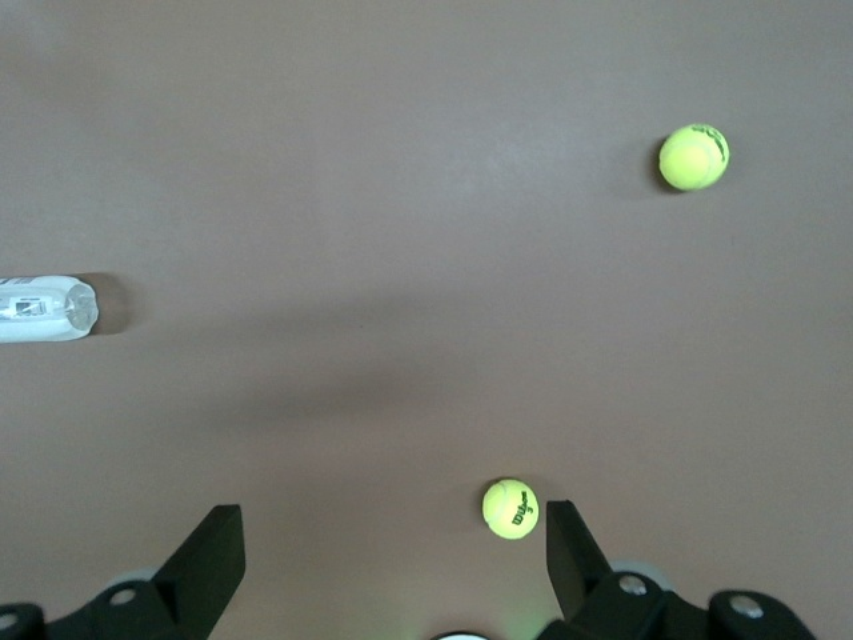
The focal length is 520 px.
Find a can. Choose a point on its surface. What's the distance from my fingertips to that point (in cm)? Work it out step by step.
Where the fingertips would meet: pixel (395, 509), depth ≈ 16.4 cm
Can: pixel (47, 311), depth ≈ 57.0 cm
Forward = object depth − fingertip depth = 57.0 − 16.4 = 40.6 cm
Right of the fingertips ≈ -41.6 cm
Down from the fingertips ≈ -7.2 cm
Total distance = √(forward² + right² + down²) = √(40.6² + (-41.6)² + (-7.2)²) = 58.6 cm
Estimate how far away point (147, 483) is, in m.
0.676
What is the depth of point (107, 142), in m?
0.591
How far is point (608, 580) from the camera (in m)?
0.111
